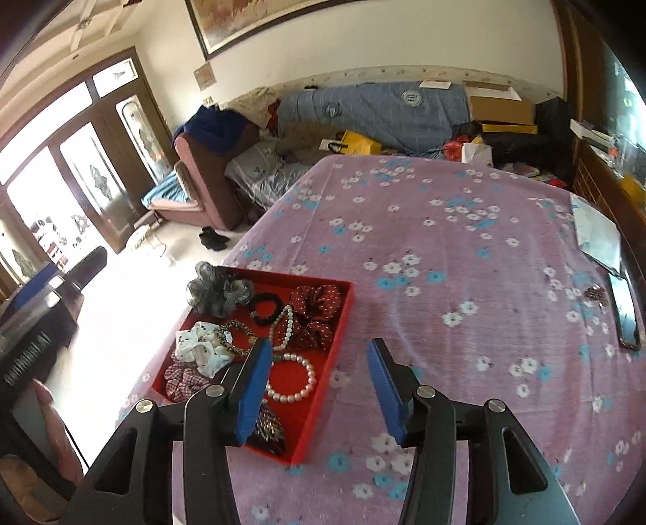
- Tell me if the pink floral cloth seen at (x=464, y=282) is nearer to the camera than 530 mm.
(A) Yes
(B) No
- A
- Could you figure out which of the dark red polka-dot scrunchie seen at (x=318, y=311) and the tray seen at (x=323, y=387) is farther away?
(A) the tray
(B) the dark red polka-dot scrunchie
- B
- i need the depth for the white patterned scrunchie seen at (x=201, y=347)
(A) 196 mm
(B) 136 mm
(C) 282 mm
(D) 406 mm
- C
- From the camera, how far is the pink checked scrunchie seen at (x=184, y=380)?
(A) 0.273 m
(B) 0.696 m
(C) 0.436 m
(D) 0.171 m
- A
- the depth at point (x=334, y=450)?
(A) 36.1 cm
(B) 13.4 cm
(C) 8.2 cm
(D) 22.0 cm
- D
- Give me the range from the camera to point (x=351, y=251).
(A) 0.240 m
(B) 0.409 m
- B
